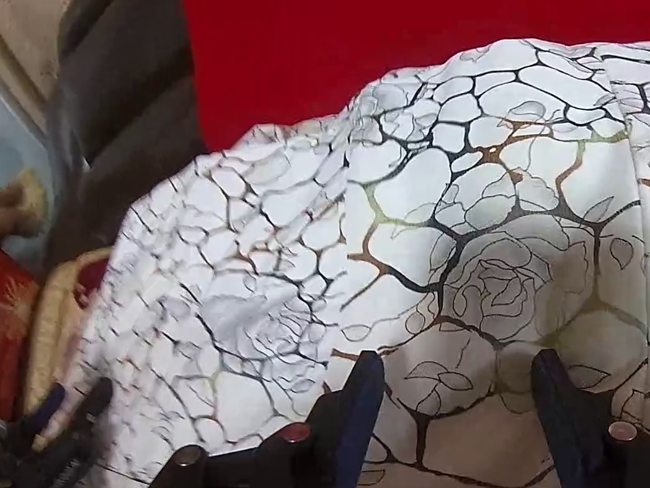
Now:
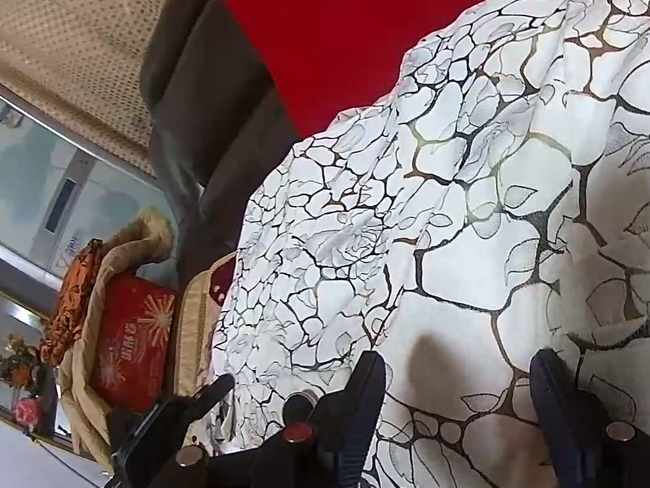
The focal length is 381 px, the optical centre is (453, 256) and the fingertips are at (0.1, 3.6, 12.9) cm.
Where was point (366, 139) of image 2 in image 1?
[289, 177]
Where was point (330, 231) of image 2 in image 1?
[233, 298]
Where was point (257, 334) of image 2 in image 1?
[130, 406]
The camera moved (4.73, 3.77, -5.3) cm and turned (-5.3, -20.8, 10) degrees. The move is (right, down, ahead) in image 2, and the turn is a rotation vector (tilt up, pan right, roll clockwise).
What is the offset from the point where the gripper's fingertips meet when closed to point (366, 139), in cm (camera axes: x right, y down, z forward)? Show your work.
Match in image 1: (289, 177)
Lens distortion: too large to triangulate
Depth ≈ 31.9 cm
Right of the camera ≈ -7.7 cm
Down from the camera ≈ -10.3 cm
Offset = (right, down, depth) - fingertips = (-7.7, -10.3, 31.9) - (0.1, 3.6, 12.9) = (-7.8, -13.9, 19.0) cm
Between the fingers? no
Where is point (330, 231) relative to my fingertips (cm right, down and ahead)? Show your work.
Match in image 1: (233, 298)
Lens distortion: too large to triangulate
Depth ≈ 27.8 cm
Right of the camera ≈ -9.3 cm
Down from the camera ≈ -1.9 cm
Offset = (right, down, depth) - fingertips = (-9.3, -1.9, 27.8) - (0.1, 3.6, 12.9) = (-9.4, -5.5, 14.9) cm
Between the fingers? no
